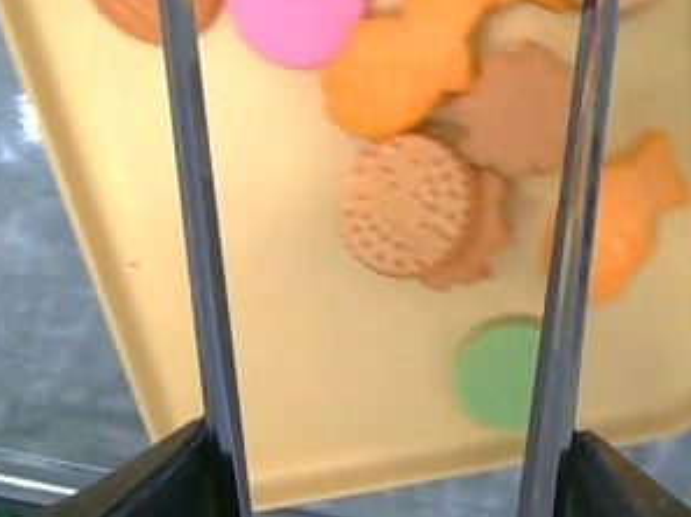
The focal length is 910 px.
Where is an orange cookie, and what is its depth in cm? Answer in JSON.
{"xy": [410, 196], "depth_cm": 29.6}
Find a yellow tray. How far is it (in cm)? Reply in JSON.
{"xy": [347, 348], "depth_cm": 33.8}
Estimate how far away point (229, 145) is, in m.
0.307
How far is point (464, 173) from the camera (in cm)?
29.1
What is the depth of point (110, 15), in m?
0.285
